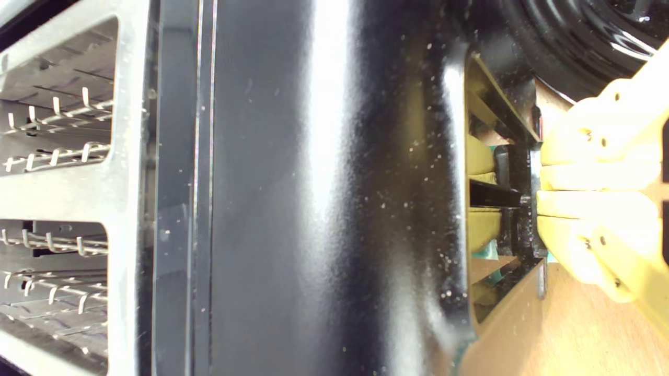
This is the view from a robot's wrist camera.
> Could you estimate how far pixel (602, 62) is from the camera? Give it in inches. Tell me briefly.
From the lens, pixel (602, 62) is about 9 in away.
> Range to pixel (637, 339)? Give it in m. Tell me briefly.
The distance from the camera to pixel (637, 339) is 0.23 m.
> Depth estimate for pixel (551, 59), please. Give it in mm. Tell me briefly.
The range from the camera to pixel (551, 59) is 245 mm.
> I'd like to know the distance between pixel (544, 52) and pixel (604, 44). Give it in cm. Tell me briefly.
Straight-line distance, pixel (544, 52) to pixel (604, 44): 3 cm.
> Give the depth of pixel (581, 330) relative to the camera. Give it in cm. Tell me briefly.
Pixel (581, 330) lies at roughly 24 cm from the camera.
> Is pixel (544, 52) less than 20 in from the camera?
yes
